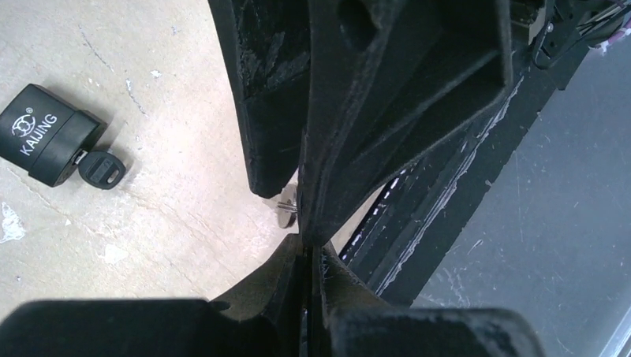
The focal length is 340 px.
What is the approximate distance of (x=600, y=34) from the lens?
0.39 meters

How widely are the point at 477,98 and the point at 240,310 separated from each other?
0.09m

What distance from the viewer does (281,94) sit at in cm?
10.7

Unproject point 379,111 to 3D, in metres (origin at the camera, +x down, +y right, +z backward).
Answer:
(-0.017, 0.017, -0.088)

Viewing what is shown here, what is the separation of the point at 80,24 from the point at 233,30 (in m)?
0.23

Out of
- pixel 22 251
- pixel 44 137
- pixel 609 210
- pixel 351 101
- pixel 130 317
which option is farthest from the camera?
pixel 609 210

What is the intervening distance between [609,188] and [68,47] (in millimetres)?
640

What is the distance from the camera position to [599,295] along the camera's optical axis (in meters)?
0.50

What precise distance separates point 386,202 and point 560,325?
364mm

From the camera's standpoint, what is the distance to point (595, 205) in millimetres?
456

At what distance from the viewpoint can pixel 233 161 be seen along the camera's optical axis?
30.1 centimetres

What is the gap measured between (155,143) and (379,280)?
25.9 cm

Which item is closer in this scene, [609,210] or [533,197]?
[533,197]

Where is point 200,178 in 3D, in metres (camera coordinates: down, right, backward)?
(0.000, -0.099, -0.295)

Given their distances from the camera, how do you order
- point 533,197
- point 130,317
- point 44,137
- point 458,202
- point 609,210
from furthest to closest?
point 609,210
point 533,197
point 458,202
point 44,137
point 130,317

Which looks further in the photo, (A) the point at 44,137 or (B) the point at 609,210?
(B) the point at 609,210

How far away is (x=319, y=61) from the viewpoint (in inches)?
2.68

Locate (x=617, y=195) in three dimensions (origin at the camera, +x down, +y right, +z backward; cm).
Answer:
(2.5, 43.7, -46.9)

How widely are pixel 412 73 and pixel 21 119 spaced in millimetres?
260

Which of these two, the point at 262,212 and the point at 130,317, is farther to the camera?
the point at 262,212

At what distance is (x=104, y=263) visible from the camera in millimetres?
283

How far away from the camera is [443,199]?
0.37 m

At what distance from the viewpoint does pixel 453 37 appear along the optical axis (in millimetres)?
83
